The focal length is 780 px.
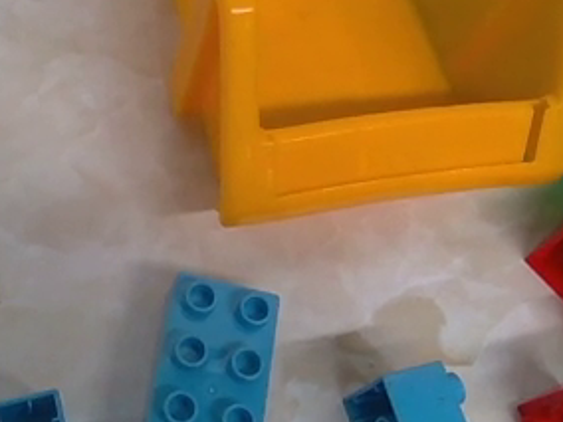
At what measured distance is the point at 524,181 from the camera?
26.7 cm

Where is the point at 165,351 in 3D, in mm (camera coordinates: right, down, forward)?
(-33, 39, 217)

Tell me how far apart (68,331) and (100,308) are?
0.040 feet

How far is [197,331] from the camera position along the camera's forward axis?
0.222 metres

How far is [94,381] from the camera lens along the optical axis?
22.7cm

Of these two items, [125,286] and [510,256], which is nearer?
[125,286]

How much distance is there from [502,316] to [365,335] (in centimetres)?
5.0

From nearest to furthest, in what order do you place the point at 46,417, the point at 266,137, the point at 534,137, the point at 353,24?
the point at 46,417
the point at 266,137
the point at 534,137
the point at 353,24

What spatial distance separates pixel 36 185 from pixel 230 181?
0.071 meters

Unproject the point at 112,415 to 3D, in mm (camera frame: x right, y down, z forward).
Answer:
(-49, 59, 224)

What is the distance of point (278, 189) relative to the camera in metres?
0.226

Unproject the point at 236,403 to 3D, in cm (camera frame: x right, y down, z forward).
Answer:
(-1.2, 5.2, 21.2)

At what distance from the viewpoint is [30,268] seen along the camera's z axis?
0.235m

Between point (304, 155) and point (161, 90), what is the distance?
0.240 ft

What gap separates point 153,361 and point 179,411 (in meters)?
0.027

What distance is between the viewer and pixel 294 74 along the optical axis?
0.293 m

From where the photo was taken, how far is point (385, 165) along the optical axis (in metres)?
0.240

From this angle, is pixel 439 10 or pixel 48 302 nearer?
pixel 48 302

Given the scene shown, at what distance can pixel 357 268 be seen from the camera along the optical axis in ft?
0.876

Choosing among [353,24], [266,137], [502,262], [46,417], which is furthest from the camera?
[353,24]

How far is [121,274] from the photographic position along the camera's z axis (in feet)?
0.797

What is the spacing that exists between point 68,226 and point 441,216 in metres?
0.130
